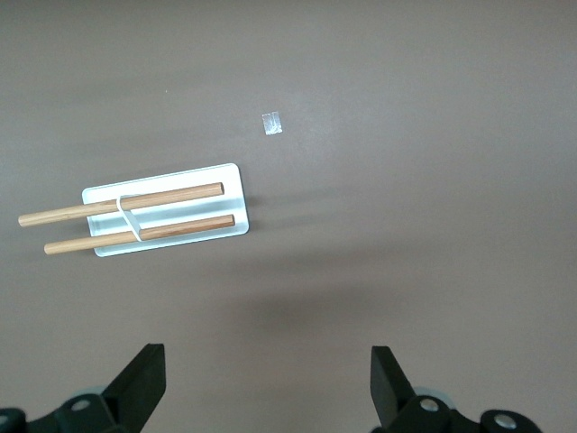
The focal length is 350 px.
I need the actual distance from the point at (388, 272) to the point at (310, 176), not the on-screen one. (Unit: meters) Roughly 0.187 m.
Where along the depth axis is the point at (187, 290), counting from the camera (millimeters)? Roughly 539 mm.
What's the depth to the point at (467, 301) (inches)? Roughly 20.8 in.
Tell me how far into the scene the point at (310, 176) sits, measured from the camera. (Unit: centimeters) Roughly 51.7 cm.
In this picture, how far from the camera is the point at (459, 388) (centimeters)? Roughly 54.2 cm.
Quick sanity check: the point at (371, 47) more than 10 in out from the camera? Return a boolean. True
